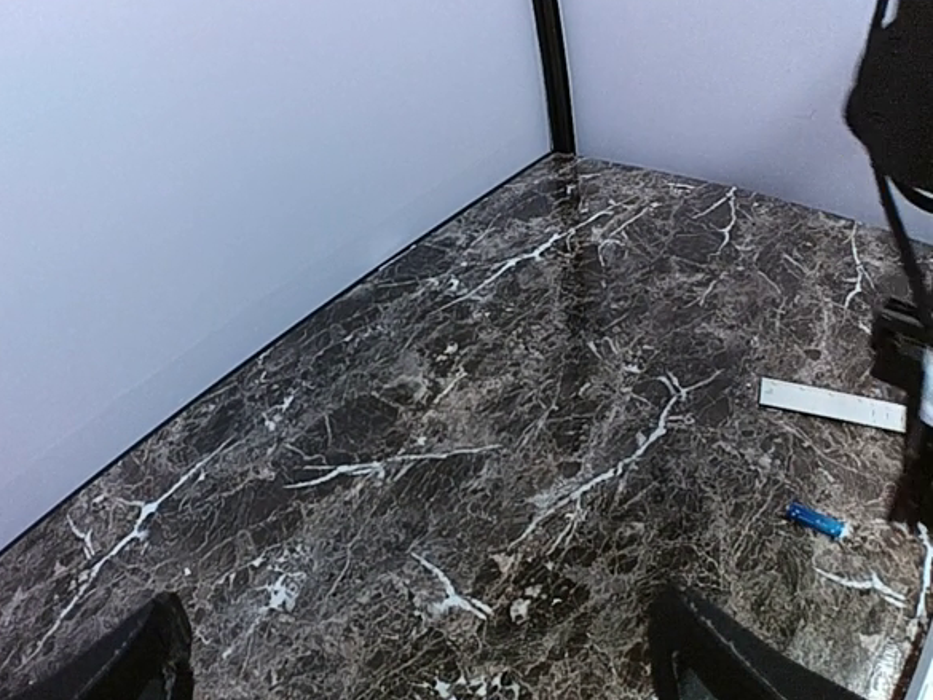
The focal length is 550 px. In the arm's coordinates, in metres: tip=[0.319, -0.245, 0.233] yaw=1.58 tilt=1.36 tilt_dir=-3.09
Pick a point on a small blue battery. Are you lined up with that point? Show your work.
Small blue battery: at (803, 515)
Going straight down, the gripper lands: below the picture
Gap right in the picture ≈ 0.212 m
Gap up in the picture ≈ 0.113 m
Picture right, in the arm's axes = (cos(yaw), sin(yaw)) = (cos(1.58), sin(1.58)) = (-0.009, 1.000)
Picture up, in the arm's axes = (-sin(yaw), cos(yaw)) = (-1.000, -0.009)
Move = gap right × picture right + gap up × picture up = 0.212 × (-0.009, 1.000) + 0.113 × (-1.000, -0.009) = (-0.115, 0.211) m
Goal = tip + move = (0.319, -0.245) + (-0.115, 0.211) = (0.204, -0.034) m
Length of the move = √((-0.115)² + 0.211²) = 0.240 m
Lined up (within 0.02 m)? 0.240 ≥ 0.02, so no
